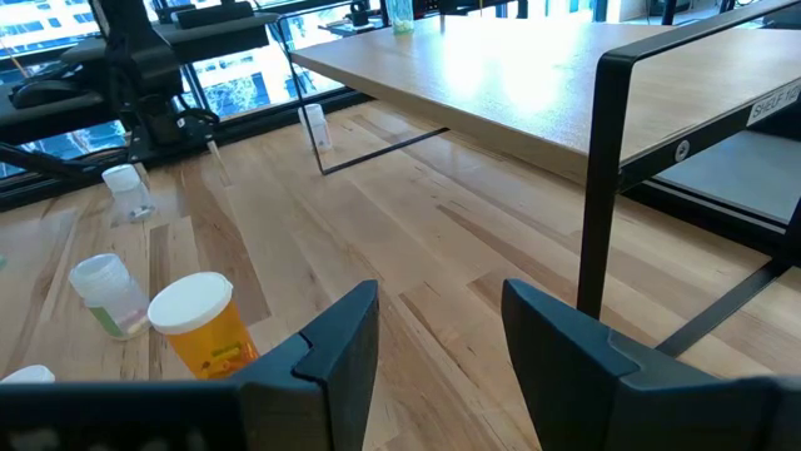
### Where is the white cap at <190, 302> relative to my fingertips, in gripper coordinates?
Left: 0.135 m, down: 0.066 m, forward: 0.104 m.

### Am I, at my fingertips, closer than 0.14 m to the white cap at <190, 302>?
No.

